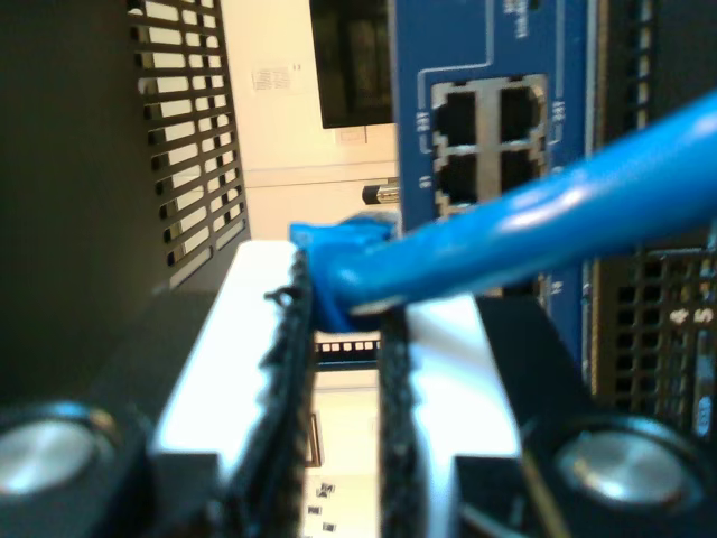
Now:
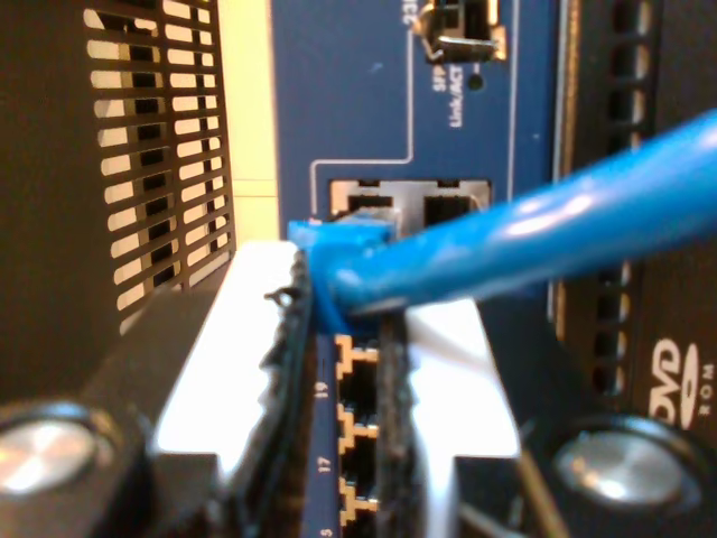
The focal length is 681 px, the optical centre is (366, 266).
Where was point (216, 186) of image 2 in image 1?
[226, 161]
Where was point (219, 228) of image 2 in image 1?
[231, 200]
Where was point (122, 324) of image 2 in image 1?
[169, 280]
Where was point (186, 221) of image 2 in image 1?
[209, 190]
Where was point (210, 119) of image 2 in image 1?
[216, 97]
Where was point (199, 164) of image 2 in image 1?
[210, 140]
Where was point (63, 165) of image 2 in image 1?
[117, 135]
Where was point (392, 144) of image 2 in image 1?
[477, 52]
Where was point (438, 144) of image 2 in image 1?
[509, 50]
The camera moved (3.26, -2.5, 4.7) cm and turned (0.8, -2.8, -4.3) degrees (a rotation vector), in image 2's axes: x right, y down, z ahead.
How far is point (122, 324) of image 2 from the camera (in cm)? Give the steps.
Match in image 1: (169, 280)
Lens distortion: small
Without the rotation = (169, 280) rotated by (-0.8, 2.8, 4.3) degrees = (204, 276)
Disparity in x = 204 - 122 = 82 px
Pixels from centre = 204 - 366 = -162 px
Depth = (focal length × move right - pixels from centre × move ahead) / disparity = (681 × 3.26 - (-162) × 4.7) / 82 = (2220.06 - (-761.4)) / 82 = 2981.46 / 82 = 36.4 cm
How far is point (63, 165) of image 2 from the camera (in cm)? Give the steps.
Match in image 1: (117, 135)
Lens distortion: small
Without the rotation = (117, 135) rotated by (-0.8, 2.8, 4.3) degrees = (165, 130)
Disparity in x = 165 - 63 = 102 px
Pixels from centre = 165 - 366 = -201 px
Depth = (focal length × move right - pixels from centre × move ahead) / disparity = (681 × 3.26 - (-201) × 4.7) / 102 = (2220.06 - (-944.7)) / 102 = 3164.76 / 102 = 31.0 cm
